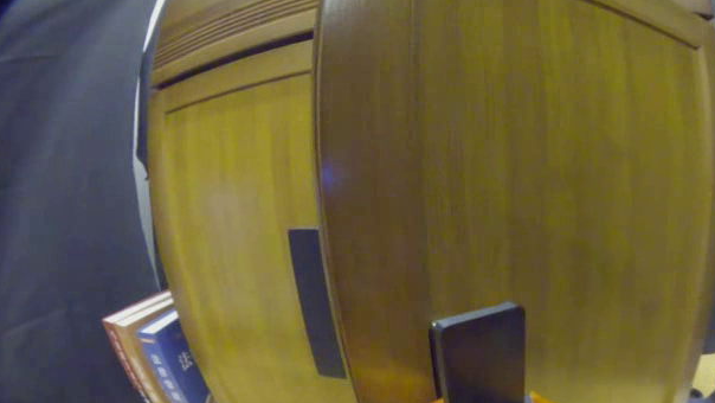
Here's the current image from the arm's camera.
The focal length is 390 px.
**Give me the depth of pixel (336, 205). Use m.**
0.133 m

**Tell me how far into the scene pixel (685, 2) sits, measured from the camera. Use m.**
0.178 m

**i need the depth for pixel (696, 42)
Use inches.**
6.1 in

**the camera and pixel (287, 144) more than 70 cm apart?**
no

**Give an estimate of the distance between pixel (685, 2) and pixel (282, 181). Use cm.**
39.2 cm

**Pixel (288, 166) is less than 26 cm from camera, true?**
no

